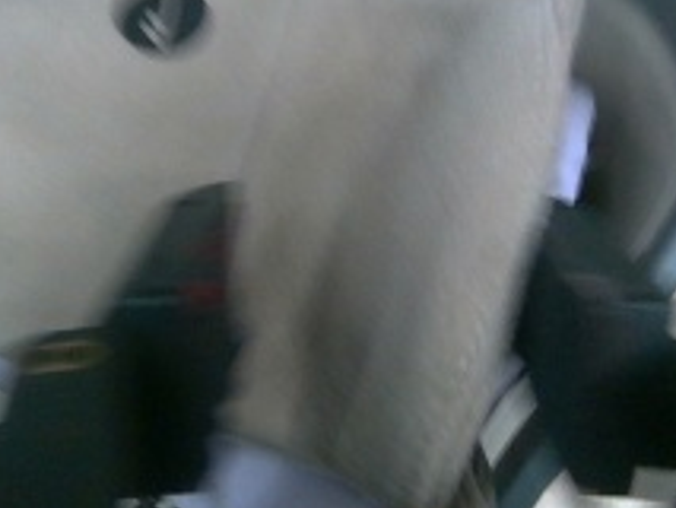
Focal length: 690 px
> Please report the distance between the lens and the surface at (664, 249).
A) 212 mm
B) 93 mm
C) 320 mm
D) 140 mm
B) 93 mm
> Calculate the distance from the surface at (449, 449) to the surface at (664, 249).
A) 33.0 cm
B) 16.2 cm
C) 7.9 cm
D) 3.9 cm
D) 3.9 cm
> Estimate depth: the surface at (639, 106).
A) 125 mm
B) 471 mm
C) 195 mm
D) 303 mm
A) 125 mm
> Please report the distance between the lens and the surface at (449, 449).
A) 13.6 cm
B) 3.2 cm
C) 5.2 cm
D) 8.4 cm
D) 8.4 cm
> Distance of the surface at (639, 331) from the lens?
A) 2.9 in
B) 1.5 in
A) 2.9 in
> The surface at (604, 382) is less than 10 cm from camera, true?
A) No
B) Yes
B) Yes
